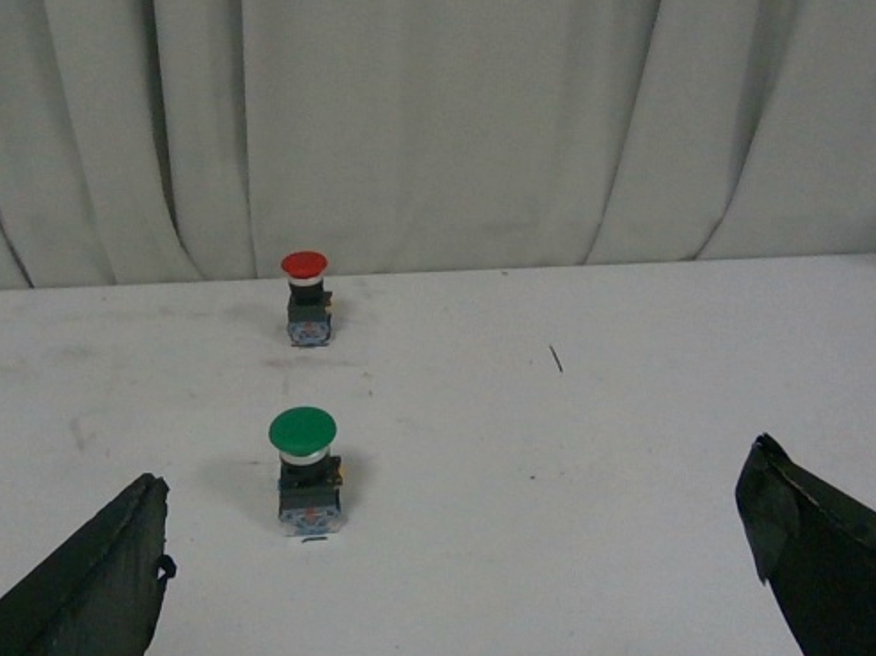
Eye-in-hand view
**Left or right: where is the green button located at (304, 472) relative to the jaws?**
Left

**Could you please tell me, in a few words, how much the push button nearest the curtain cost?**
Sorry, the photo can't show its price.

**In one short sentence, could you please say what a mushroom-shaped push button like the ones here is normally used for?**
It is normally pressed by hand to control a machine or an electrical circuit, such as starting or stopping it.

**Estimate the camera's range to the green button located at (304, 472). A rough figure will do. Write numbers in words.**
Three hundred ninety-nine millimetres

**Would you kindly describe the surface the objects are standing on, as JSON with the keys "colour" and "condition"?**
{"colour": "white", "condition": "flat, with some smudges and dark marks"}

